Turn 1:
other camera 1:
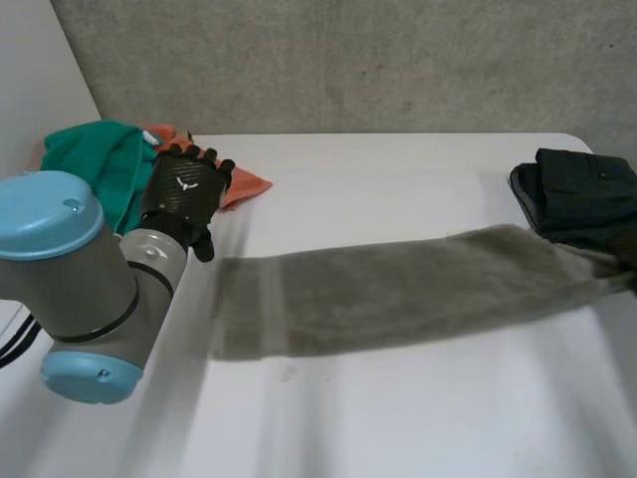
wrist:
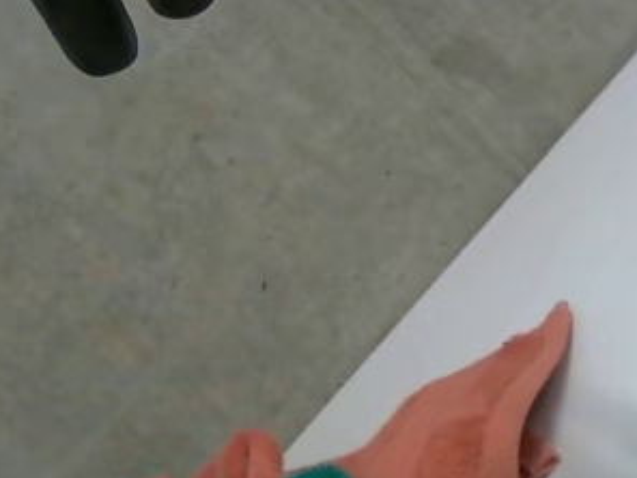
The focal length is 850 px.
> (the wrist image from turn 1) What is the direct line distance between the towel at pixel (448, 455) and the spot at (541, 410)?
71 millimeters.
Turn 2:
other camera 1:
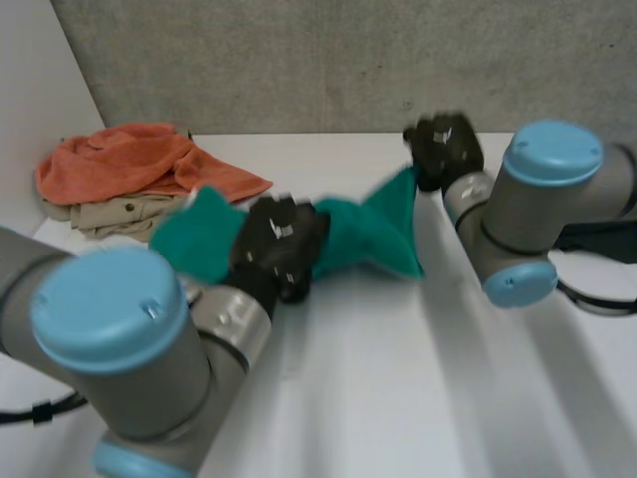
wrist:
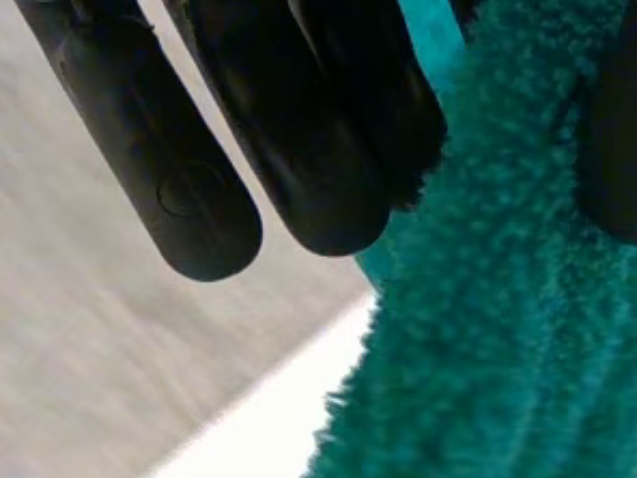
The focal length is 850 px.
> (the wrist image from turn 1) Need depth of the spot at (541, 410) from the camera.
398 millimeters.
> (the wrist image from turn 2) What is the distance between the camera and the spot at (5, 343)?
665 millimeters.
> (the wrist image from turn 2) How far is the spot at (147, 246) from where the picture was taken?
707 millimeters.
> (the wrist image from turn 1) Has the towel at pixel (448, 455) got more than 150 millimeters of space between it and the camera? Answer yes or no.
Yes.
